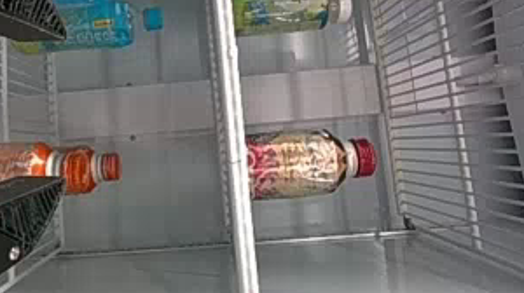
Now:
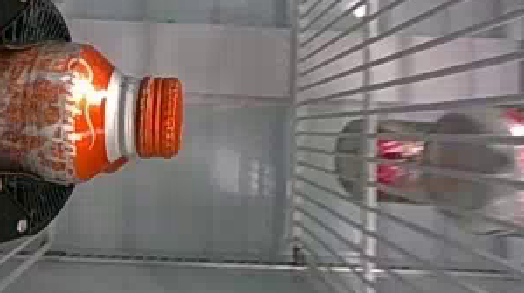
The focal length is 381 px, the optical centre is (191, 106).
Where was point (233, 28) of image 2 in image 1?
[170, 84]
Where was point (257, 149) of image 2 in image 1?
[198, 165]
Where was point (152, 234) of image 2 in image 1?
[132, 234]
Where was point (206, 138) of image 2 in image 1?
[162, 162]
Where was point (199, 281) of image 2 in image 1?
[158, 259]
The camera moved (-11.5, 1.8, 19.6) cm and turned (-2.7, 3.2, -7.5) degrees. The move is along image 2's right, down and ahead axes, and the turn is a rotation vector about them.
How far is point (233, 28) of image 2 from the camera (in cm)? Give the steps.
Same point in image 1: (170, 84)
Lens distortion: small
Without the rotation = (170, 84) rotated by (2.7, -3.2, 7.5) degrees = (153, 62)
Parallax in x = 153 - 233 = -80 px
Pixels from centre = 153 - 191 = -38 px
Depth = (focal length * move right - pixels from centre * move ahead) / parallax = (381 * (-11.5) - (-38) * 19.6) / (-80) = (-4381.5 - (-744.8)) / (-80) = -3636.7 / (-80) = 45.5 cm
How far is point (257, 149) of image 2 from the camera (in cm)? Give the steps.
Same point in image 1: (198, 165)
Lens distortion: small
Without the rotation = (198, 165) rotated by (2.7, -3.2, 7.5) degrees = (170, 146)
Parallax in x = 170 - 257 = -87 px
Pixels from centre = 170 - 191 = -21 px
Depth = (focal length * move right - pixels from centre * move ahead) / parallax = (381 * (-11.5) - (-21) * 19.6) / (-87) = (-4381.5 - (-411.6)) / (-87) = -3969.9 / (-87) = 45.6 cm
